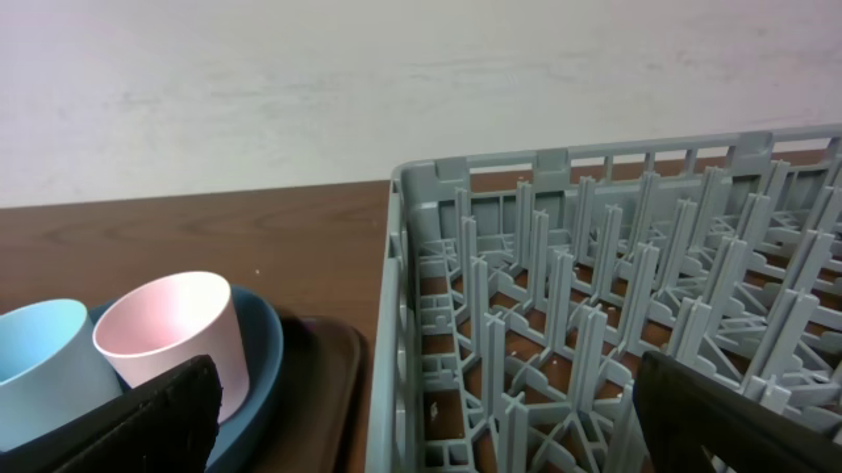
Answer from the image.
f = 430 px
During a left-to-right gripper sweep in the camera's view, is the light-blue cup near (57, 373) reached before or after the gripper's present spot? Return JSON.
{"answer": "before"}

If the robot shifts sideways to the camera's right, does it go away from or toward the plate near (241, 428)? Return JSON.
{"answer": "away from"}

If the camera image were accidentally flipped horizontally once, which side of the gripper would the light-blue cup near (57, 373) be on, left or right? Return JSON.
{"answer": "right"}

